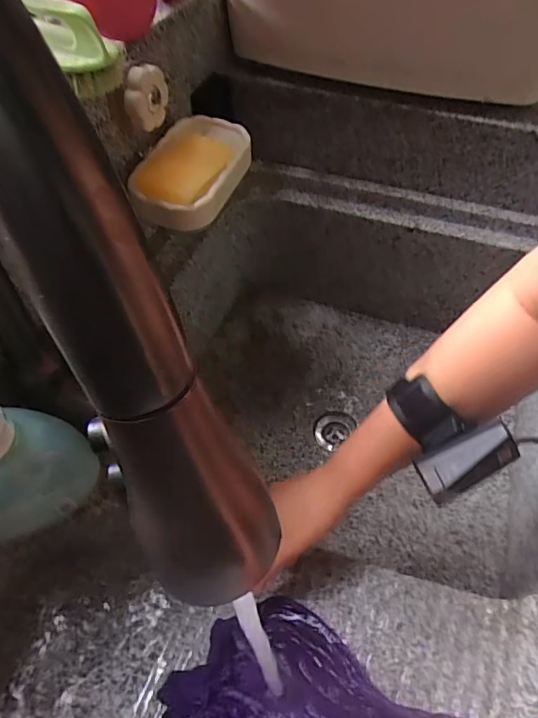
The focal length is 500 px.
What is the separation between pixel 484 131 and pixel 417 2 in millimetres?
234

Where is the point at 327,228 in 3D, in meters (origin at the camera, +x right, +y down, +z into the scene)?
(0.080, -0.178, 0.683)

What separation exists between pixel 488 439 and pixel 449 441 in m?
0.03

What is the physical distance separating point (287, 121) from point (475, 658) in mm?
593

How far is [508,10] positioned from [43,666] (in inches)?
27.96

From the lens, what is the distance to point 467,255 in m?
0.63

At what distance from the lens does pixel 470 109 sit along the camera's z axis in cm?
54.8

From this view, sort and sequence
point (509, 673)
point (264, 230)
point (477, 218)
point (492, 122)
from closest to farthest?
1. point (509, 673)
2. point (492, 122)
3. point (477, 218)
4. point (264, 230)

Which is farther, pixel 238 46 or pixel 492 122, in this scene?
pixel 238 46

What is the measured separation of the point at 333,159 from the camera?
635 millimetres

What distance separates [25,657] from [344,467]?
32.3 centimetres

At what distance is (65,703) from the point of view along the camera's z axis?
41.1 cm

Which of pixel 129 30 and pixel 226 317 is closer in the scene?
pixel 129 30

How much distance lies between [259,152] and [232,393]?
0.33 metres

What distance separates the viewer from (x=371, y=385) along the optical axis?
71.6 cm

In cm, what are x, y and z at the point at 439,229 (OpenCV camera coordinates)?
(21.5, -16.4, 63.1)

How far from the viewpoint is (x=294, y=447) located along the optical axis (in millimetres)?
664

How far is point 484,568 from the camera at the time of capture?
558mm

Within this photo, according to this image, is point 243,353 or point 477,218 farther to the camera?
point 243,353

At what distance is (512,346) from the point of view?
13.39 inches

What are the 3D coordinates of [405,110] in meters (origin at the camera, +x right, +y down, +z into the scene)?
(0.156, -0.285, 0.572)

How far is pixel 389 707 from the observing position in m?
0.37

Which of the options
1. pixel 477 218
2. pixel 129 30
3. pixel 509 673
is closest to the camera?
pixel 509 673
